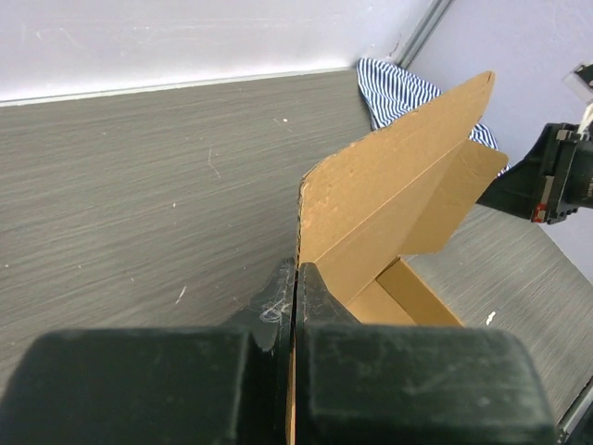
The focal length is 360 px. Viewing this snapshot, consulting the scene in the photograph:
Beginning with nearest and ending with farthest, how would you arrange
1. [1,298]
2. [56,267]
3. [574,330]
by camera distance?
[1,298] → [56,267] → [574,330]

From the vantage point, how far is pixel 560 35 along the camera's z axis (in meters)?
0.653

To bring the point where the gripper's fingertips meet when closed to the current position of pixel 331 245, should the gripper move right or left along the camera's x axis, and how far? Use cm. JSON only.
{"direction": "right", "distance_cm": 2.0}

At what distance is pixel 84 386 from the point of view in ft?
0.103

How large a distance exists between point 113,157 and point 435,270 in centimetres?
49.0

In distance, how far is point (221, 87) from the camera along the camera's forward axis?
61.8 cm

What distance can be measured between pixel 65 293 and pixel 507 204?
0.487 metres

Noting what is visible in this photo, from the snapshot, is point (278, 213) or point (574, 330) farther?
point (574, 330)

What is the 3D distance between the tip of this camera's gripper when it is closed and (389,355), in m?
0.117

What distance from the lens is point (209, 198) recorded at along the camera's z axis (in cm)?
49.3

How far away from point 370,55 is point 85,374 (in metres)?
0.914

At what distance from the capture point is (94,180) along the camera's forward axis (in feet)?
1.478

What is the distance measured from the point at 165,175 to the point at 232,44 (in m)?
0.276

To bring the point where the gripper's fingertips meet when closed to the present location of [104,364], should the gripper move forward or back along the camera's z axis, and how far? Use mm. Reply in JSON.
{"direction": "back", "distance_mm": 117}

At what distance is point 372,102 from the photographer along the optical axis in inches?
28.84

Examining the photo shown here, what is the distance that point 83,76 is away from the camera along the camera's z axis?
0.517 metres

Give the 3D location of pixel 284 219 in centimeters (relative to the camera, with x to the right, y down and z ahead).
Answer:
(-1.7, -0.7, 51.6)

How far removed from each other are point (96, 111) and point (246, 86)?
0.251m

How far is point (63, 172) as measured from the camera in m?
0.442

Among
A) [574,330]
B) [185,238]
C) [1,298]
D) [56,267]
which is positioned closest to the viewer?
[1,298]

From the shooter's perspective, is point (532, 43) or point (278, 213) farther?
point (532, 43)

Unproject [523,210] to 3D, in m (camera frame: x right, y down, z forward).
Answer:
(0.247, -0.014, 0.391)

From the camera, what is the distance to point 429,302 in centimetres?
44.9

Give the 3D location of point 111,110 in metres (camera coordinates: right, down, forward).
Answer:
(-0.266, -0.162, 0.515)

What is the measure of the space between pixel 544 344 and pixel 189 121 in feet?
2.115

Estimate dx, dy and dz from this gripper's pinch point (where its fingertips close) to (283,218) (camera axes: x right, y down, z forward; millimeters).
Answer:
(-18, -25, 367)

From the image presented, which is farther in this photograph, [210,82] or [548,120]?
[548,120]
